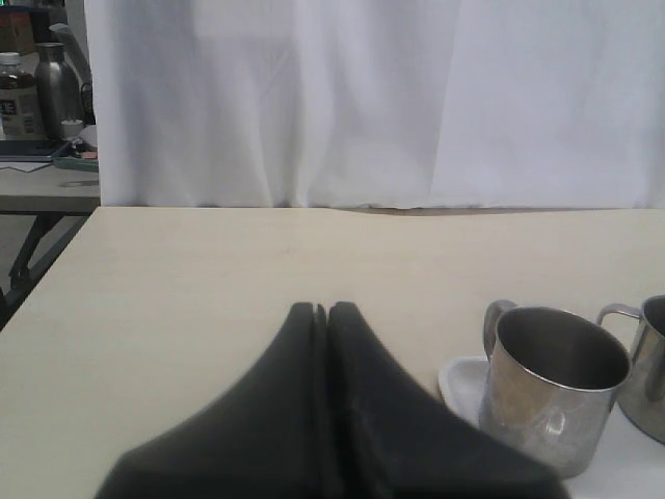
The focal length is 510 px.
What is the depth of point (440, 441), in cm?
6.2
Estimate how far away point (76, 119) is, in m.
0.974
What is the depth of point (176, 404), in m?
0.380
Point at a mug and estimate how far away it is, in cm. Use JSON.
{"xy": [559, 368], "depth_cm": 36.2}
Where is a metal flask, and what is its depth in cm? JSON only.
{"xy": [56, 78], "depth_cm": 93.7}
